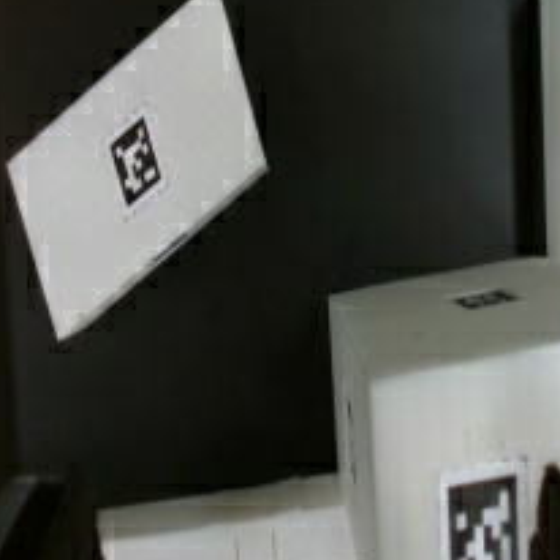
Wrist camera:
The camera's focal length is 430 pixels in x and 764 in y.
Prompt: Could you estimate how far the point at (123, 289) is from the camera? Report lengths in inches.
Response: 9.3 in.

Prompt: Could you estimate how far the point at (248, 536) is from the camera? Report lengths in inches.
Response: 9.1 in.

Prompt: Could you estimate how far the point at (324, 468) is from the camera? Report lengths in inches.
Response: 10.2 in.

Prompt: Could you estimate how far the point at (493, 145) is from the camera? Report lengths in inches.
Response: 9.8 in.

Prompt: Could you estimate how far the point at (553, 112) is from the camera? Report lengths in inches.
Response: 9.3 in.

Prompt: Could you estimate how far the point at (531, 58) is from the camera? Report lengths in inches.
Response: 9.7 in.

